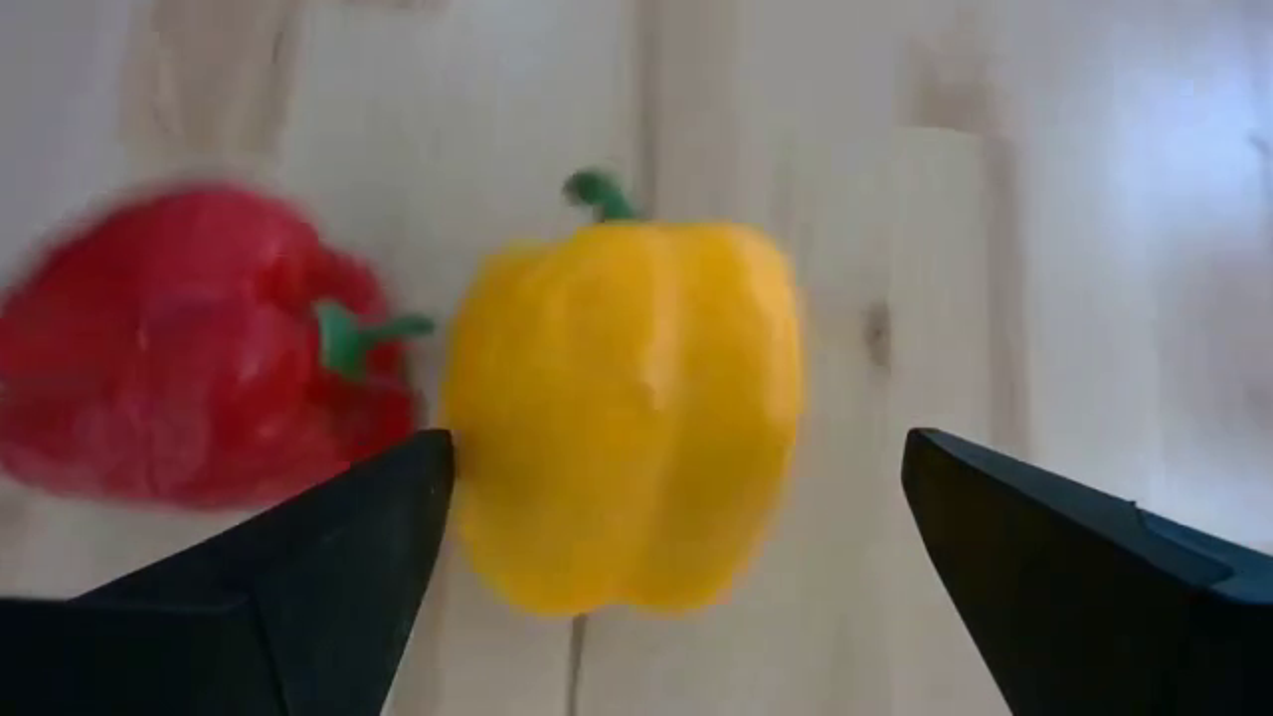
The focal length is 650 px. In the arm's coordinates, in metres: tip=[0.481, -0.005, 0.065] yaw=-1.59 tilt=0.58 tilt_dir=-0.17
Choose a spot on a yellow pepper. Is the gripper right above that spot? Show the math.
Yellow pepper: at (625, 438)
Where the gripper would land: (695, 470)
Offset right in the image: about -0.012 m
Offset up in the image: about 0.005 m
Image right, in the arm's axes = (cos(yaw), sin(yaw)) = (cos(-1.59), sin(-1.59)) = (-0.019, -1.000)
Image up, in the arm's axes = (-sin(yaw), cos(yaw)) = (1.000, -0.019)
Move = offset right * image right + offset up * image up = -0.012 * (-0.019, -1.000) + 0.005 * (1.000, -0.019) = (0.005, 0.012) m
Goal = tip + move = (0.481, -0.005) + (0.005, 0.012) = (0.486, 0.007) m
Length of the move = sqrt(0.005^2 + 0.012^2) = 0.013 m
Lined up (within 0.02 m)? 0.013 < 0.02, so yes
